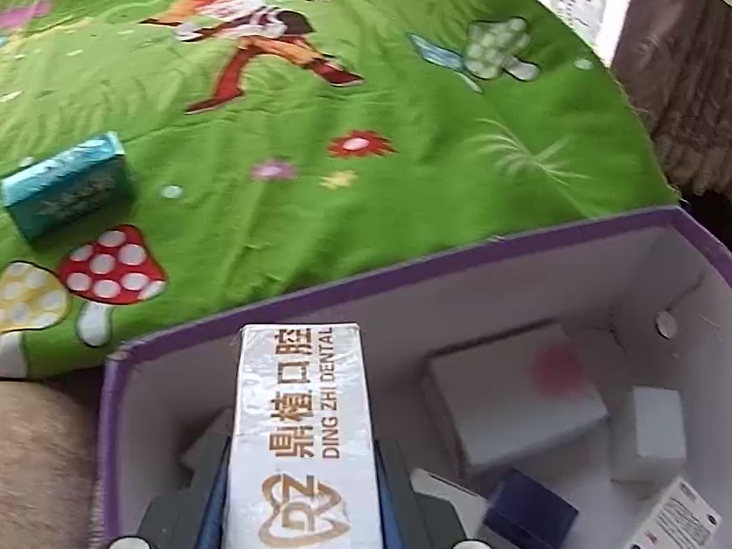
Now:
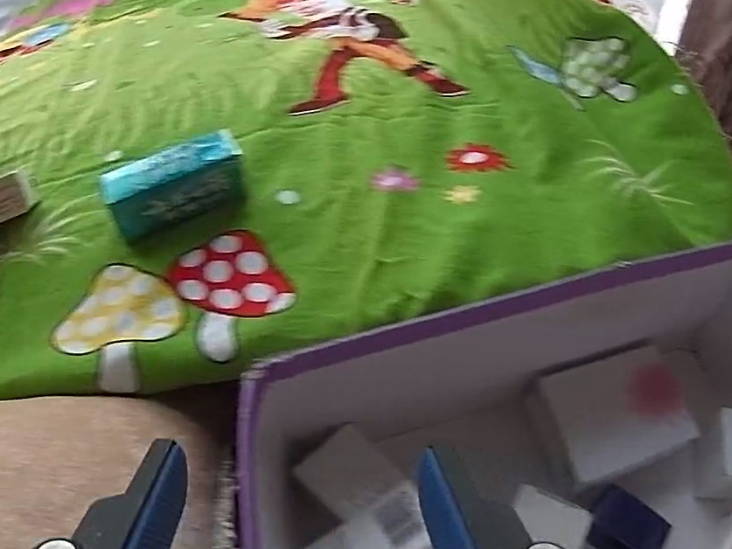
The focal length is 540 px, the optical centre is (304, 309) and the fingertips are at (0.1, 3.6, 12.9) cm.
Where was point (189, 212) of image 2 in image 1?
[79, 210]
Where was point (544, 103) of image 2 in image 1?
[436, 87]
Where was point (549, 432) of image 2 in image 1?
[442, 414]
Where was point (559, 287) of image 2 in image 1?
[425, 264]
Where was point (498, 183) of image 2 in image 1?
[378, 167]
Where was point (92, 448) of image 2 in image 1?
out of view
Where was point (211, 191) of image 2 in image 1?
[96, 190]
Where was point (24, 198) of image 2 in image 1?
out of view
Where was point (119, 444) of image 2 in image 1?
[4, 421]
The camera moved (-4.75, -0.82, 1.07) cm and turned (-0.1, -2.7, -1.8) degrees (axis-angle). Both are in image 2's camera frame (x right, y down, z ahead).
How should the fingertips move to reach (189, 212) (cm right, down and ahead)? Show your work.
Match in image 1: (79, 210)
Lens distortion: too large to triangulate
Depth ~ 26.4 cm
Right of the camera ~ -5.8 cm
Down from the camera ~ -4.9 cm
Offset = (right, down, depth) - fingertips = (-5.8, -4.9, 26.4) - (0.1, 3.6, 12.9) = (-5.9, -8.5, 13.5) cm
Between the fingers? no
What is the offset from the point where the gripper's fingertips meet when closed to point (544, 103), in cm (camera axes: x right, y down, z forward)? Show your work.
Match in image 1: (436, 87)
Lens distortion: too large to triangulate
Depth ~ 28.6 cm
Right of the camera ~ 14.5 cm
Down from the camera ~ -12.5 cm
Offset = (right, down, depth) - fingertips = (14.5, -12.5, 28.6) - (0.1, 3.6, 12.9) = (14.4, -16.1, 15.7) cm
Between the fingers? no
